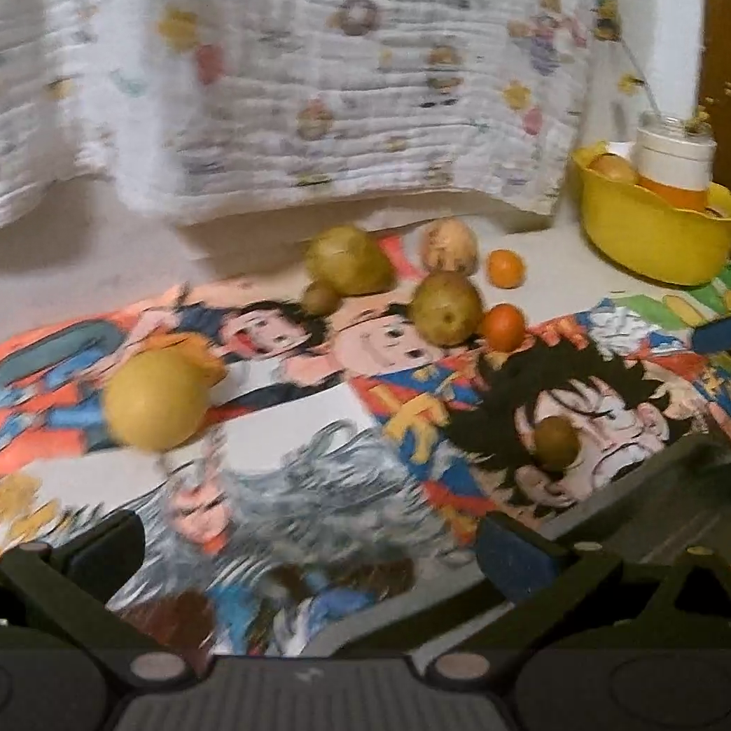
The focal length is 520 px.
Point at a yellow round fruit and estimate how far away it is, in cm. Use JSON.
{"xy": [155, 398], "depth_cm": 26.6}
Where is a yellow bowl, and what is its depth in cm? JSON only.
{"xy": [664, 244], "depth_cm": 38.6}
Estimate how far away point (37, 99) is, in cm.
26.0
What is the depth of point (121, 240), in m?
0.36
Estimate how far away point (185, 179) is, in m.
0.28
